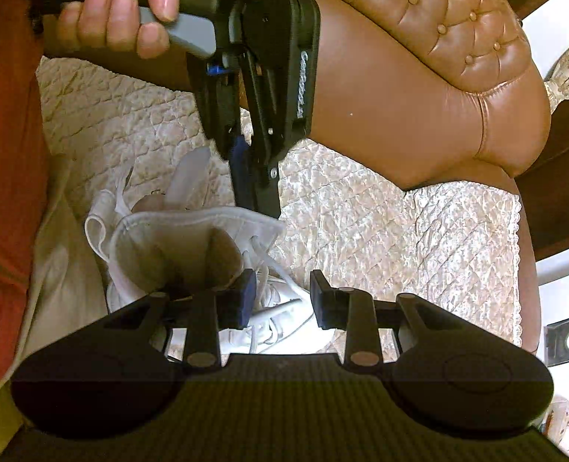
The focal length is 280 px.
**Question:** Compared with the spot at (x=145, y=75), is the spot at (x=326, y=139) closer to the camera? (Y/N)
**Answer:** N

**Question:** What depth does the camera see the spot at (x=405, y=107) at (cm)? Roughly is fine.
**Answer:** 58

**Question:** Can you tell how far the quilted cover near (x=392, y=246) is from the camera (cm)? Roughly is fine.
**Answer:** 62

**Question:** Please tell me the depth of the spot at (x=323, y=304) as seen from the camera. Report lengths in cm. Roughly is fine.
**Answer:** 11

**Question:** Distance from camera to the brown tufted leather sofa near (x=430, y=98): does it exceed 80 cm? (Y/N)
**Answer:** N

**Question:** Measure the brown tufted leather sofa near (x=430, y=98) to the quilted cover near (x=392, y=246), straight line. Report lengths in cm. Roughly is fine.
**Answer:** 39

**Question:** Depth to the spot at (x=468, y=224), please. Report lengths in cm. Roughly is fine.
**Answer:** 64

**Question:** Tell me how far into the scene the spot at (x=509, y=225) sits, measured from the camera. Report lengths in cm. Roughly is fine.
**Answer:** 62

